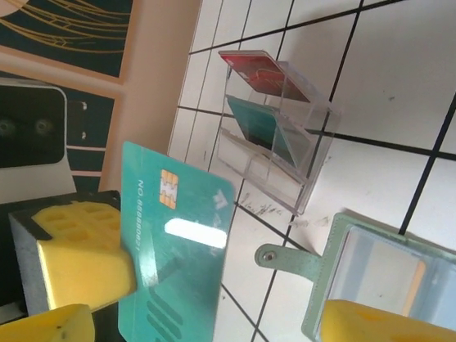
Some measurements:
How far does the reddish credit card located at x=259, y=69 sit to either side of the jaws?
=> right 4.5cm
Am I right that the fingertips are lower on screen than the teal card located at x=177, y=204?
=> yes
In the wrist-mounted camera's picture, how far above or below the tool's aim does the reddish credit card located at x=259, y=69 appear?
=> up 5.0cm
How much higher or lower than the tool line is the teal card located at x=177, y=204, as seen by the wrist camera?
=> up 2.8cm
